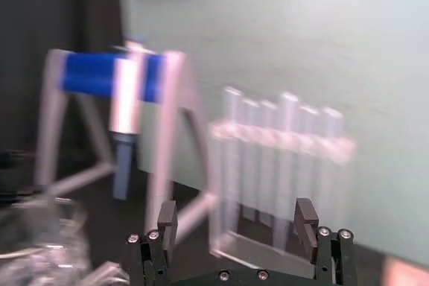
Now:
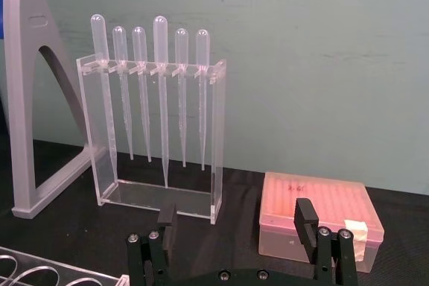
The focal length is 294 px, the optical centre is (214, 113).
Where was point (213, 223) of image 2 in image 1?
out of view
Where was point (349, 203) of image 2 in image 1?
out of view
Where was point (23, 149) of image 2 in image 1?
[162, 194]
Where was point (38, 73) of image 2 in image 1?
hidden
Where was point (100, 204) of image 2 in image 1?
[215, 255]
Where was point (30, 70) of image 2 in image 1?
[176, 130]
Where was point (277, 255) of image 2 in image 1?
out of view
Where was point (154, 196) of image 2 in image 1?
[267, 259]
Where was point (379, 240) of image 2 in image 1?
out of view
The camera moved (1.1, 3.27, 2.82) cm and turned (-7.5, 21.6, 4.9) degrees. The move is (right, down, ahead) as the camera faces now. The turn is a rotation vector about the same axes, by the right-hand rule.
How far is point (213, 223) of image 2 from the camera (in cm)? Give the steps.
Same point in image 1: out of view, so can't triangulate
Depth by eye: about 35.8 cm
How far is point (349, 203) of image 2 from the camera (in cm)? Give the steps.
Same point in image 1: out of view, so can't triangulate
Depth by eye: about 31.9 cm
